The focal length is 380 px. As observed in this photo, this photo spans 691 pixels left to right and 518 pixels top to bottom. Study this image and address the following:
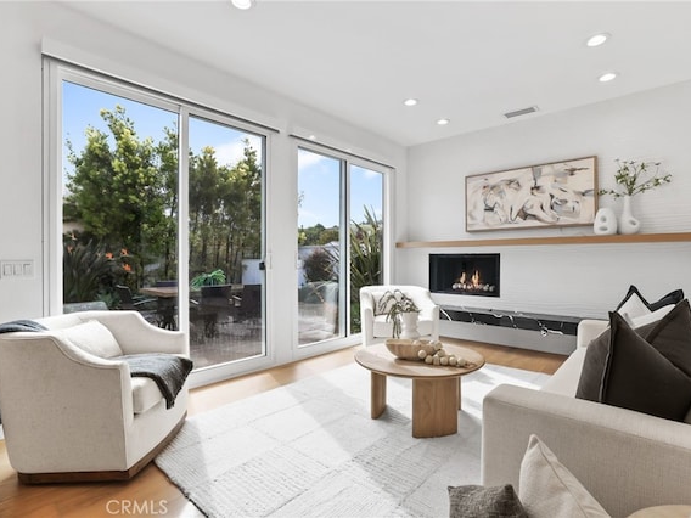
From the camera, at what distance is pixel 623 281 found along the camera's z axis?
3.76 metres

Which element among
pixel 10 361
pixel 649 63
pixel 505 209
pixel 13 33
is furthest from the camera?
pixel 505 209

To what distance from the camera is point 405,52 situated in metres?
2.95

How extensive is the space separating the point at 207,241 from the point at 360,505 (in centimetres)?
239

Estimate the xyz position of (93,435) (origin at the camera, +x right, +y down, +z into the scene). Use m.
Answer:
(-1.16, 0.81, 1.77)

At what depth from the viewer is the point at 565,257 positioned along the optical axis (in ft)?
13.5

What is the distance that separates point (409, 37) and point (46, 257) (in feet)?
9.30

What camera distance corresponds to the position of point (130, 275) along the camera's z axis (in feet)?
9.40

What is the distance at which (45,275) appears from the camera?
7.90ft

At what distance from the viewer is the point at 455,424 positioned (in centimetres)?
226

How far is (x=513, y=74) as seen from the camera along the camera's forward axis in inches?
129

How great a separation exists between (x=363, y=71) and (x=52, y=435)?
10.5 ft

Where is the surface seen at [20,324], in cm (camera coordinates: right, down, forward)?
(-157, 31, 187)

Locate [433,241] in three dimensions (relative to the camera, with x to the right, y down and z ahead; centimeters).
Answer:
(119, -24, 510)

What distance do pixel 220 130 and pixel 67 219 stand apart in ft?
4.66

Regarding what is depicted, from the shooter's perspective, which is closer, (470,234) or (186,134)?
(186,134)

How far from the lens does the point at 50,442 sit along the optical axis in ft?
5.83

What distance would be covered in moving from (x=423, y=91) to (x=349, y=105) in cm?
79

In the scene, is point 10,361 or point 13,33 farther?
point 13,33

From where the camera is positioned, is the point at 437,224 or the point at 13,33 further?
the point at 437,224

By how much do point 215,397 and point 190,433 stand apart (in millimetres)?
641

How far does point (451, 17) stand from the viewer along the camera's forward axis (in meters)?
2.52

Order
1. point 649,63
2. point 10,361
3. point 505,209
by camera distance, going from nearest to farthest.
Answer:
1. point 10,361
2. point 649,63
3. point 505,209
